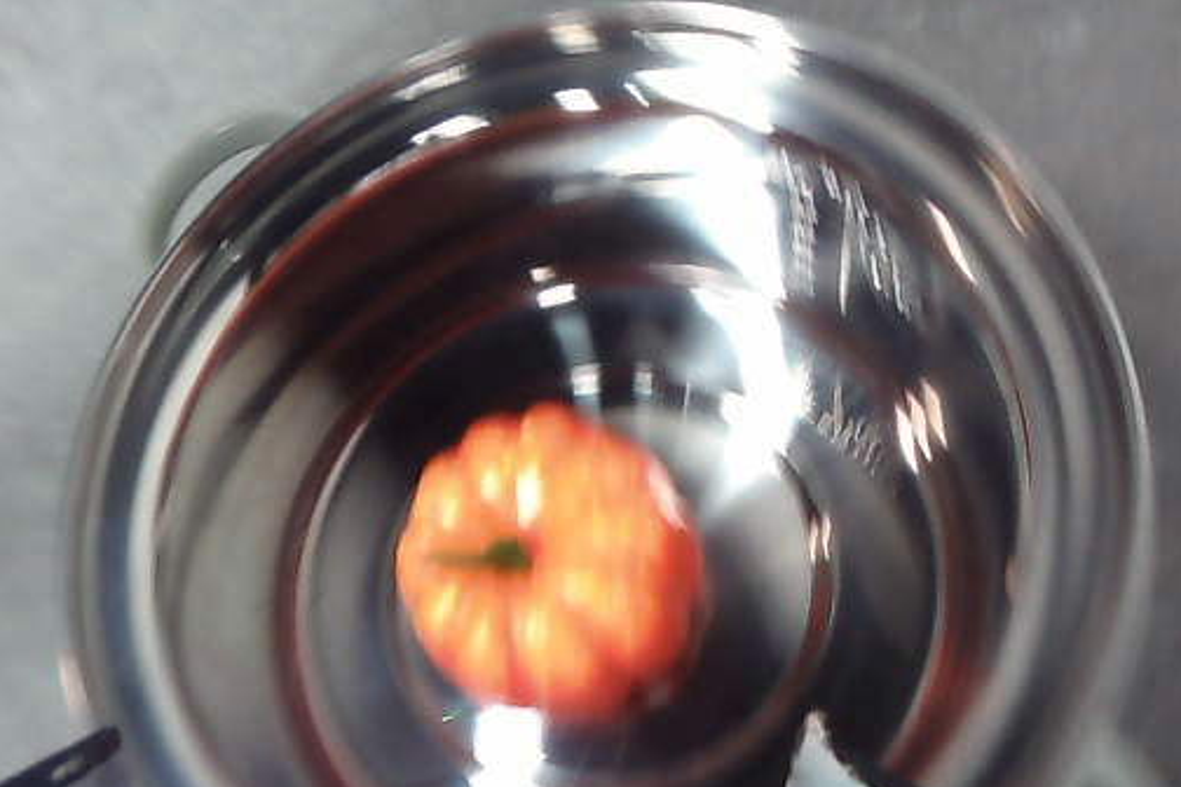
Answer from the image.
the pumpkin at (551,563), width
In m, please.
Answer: I'd say 0.078 meters.
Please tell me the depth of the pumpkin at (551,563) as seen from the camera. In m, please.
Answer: The depth is 0.250 meters.
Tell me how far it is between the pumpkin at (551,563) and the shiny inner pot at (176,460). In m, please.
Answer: They're about 0.100 meters apart.
